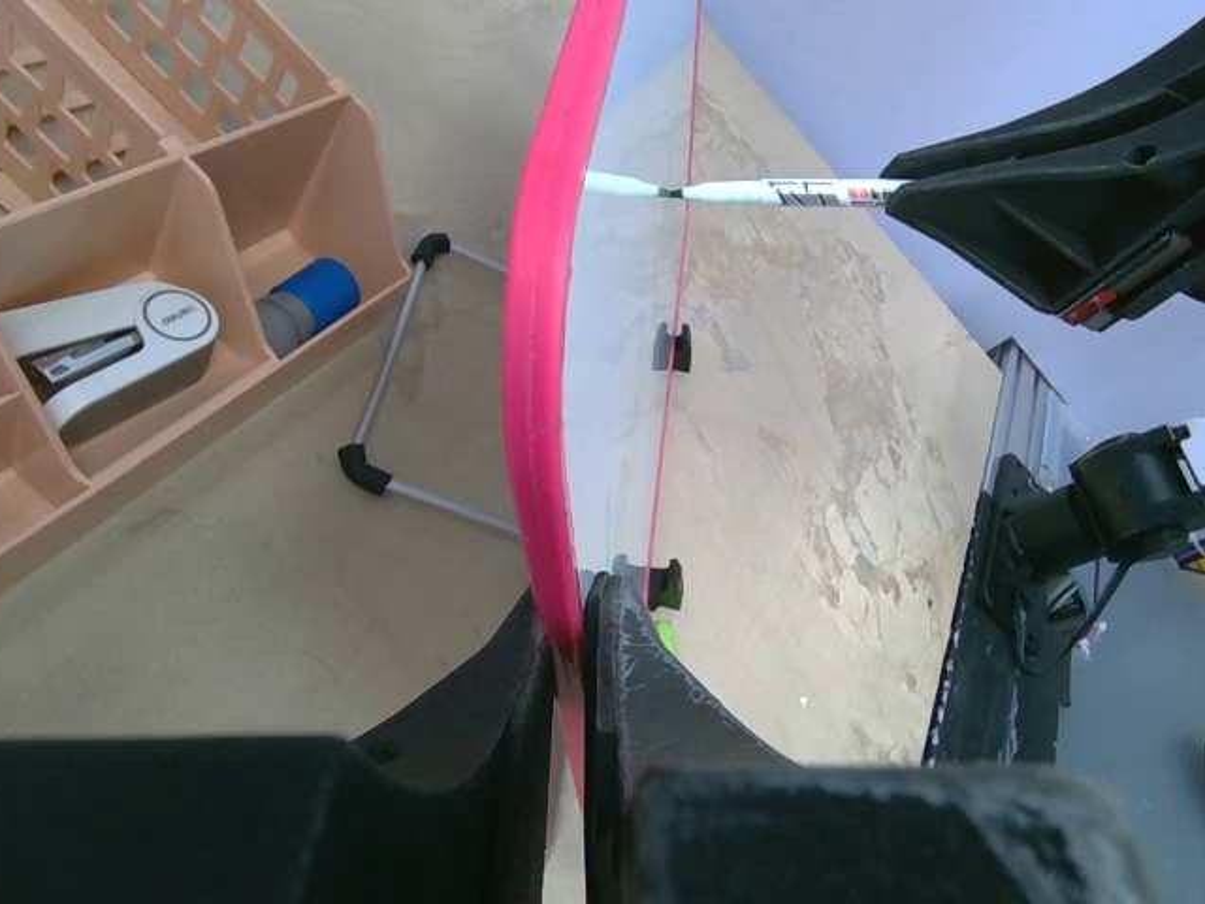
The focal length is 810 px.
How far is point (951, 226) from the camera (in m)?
0.302
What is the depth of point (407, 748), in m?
0.072
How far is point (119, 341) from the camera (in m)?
0.263
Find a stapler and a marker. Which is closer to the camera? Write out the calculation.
Stapler: at (112, 347), depth ~ 26.1 cm
Marker: at (787, 193), depth ~ 30.0 cm
Depths: 26.1 < 30.0
Closer: stapler
